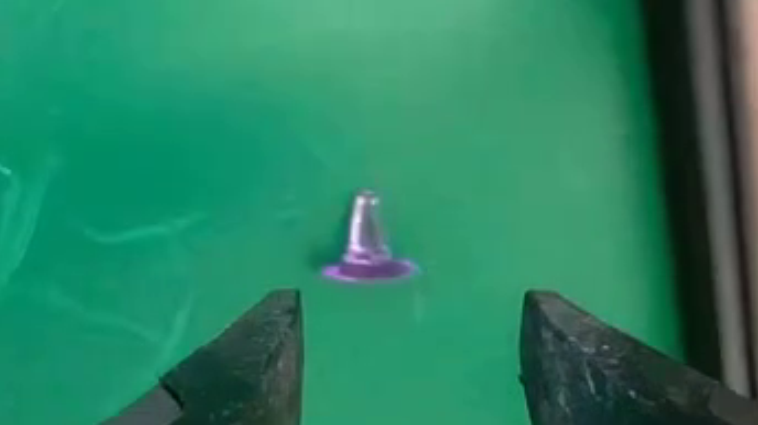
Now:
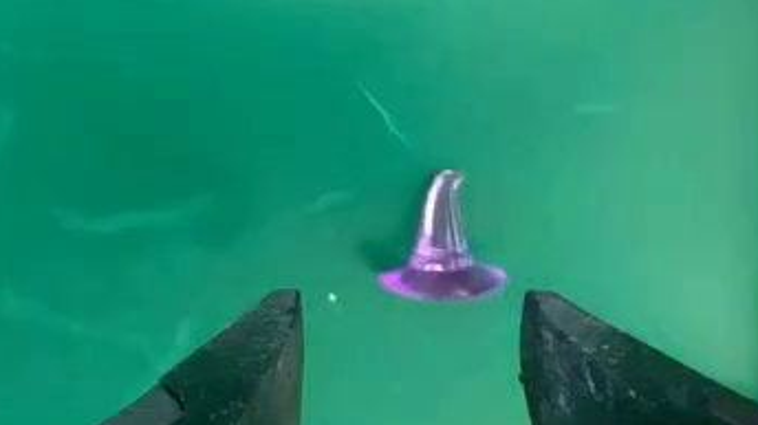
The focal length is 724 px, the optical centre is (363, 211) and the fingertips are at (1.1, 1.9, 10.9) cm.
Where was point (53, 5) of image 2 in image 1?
[86, 83]
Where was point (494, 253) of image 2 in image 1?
[409, 252]
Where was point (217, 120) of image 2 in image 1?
[198, 159]
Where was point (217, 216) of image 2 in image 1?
[200, 229]
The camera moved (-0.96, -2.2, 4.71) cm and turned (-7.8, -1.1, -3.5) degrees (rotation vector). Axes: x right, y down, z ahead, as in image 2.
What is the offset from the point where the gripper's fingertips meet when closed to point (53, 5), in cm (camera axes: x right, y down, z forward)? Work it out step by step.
Same point in image 1: (86, 83)
Lens distortion: small
With the camera's turn undone = (86, 83) rotated by (7.8, 1.1, 3.5) degrees = (104, -37)
Parallax in x = 104 - 53 = 51 px
Pixels from centre = 104 - 363 = -259 px
Depth = (focal length * move right - pixels from centre * move ahead) / parallax = (724 * (-0.96) - (-259) * 4.71) / 51 = (-695.04 - (-1219.89)) / 51 = 524.85 / 51 = 10.3 cm
Right of the camera = (x - centre x) * depth / focal length = (53 - 363) * 10.3 / 724 = -4.4 cm
Down from the camera = (y - centre y) * depth / focal length = (5 - 211) * 10.3 / 724 = -2.9 cm
From the fingertips = (right, down, depth) - fingertips = (-4.4, -2.9, 10.3) - (1.1, 1.9, 10.9) = (-5.5, -4.8, -0.6) cm
Between the fingers? no
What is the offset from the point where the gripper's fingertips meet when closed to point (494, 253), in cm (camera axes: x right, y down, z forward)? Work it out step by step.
Same point in image 1: (409, 252)
Lens distortion: small
With the camera's turn undone = (409, 252) rotated by (7.8, 1.1, 3.5) degrees = (423, 156)
Parallax in y = 156 - 253 = -97 px
Pixels from centre = 156 - 211 = -55 px
Depth = (focal length * move down - pixels from centre * move ahead) / parallax = (724 * (-2.2) - (-55) * 4.71) / (-97) = (-1592.8 - (-259.05)) / (-97) = -1333.75 / (-97) = 13.8 cm
Right of the camera = (x - centre x) * depth / focal length = (494 - 363) * 13.8 / 724 = 2.5 cm
Down from the camera = (y - centre y) * depth / focal length = (253 - 211) * 13.8 / 724 = 0.8 cm
From the fingertips = (right, down, depth) - fingertips = (2.5, 0.8, 13.8) - (1.1, 1.9, 10.9) = (1.4, -1.1, 2.9) cm
Between the fingers? no
